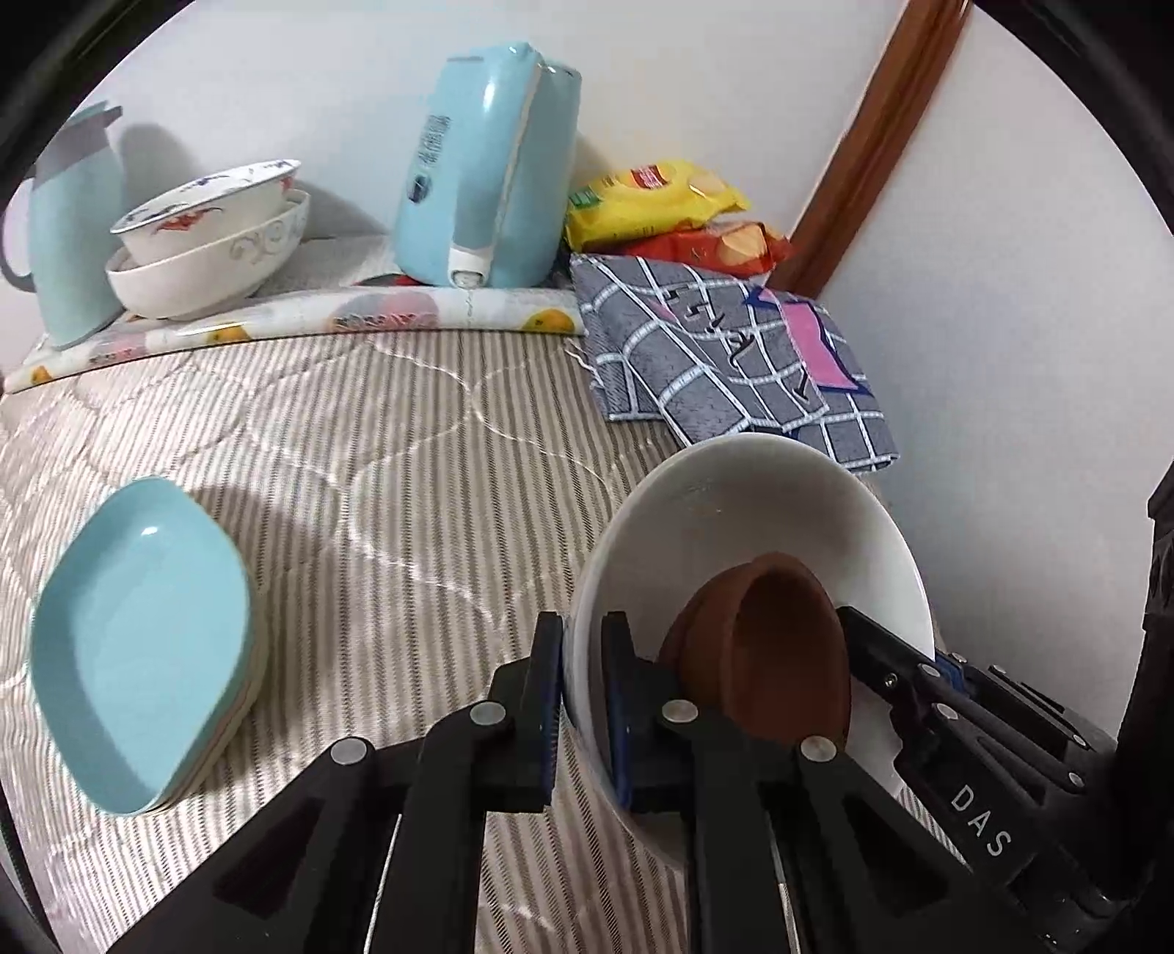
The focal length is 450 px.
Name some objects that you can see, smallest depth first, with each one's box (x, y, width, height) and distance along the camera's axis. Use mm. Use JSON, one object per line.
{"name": "brown cup", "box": [658, 553, 192, 195], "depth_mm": 123}
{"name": "light blue electric kettle", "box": [394, 43, 187, 245], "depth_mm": 222}
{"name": "gray plaid cloth", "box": [571, 255, 326, 216], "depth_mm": 292}
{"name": "red snack bag", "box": [608, 221, 184, 58], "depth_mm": 314}
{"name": "yellow snack bag", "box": [565, 160, 184, 91], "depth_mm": 336}

